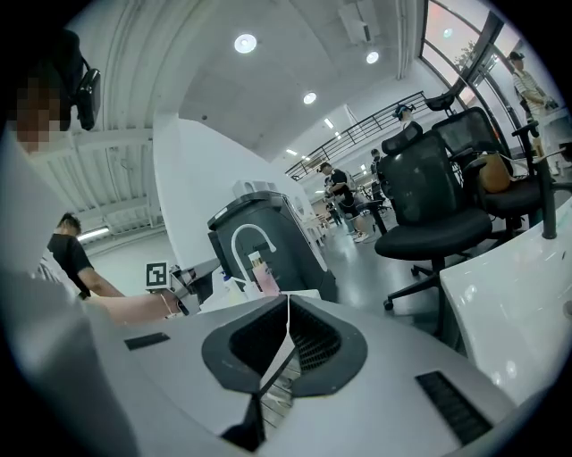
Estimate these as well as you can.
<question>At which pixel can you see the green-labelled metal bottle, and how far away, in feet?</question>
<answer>No green-labelled metal bottle in view</answer>
<question>Find the distance between the point at (375, 278) and the camera. Report lengths in feet.</question>
<answer>3.6 ft</answer>
<question>Determine whether the pink bottle located at (265, 276) is positioned farther from the camera than the point at (239, 114). Return a boolean.</question>
<answer>False</answer>
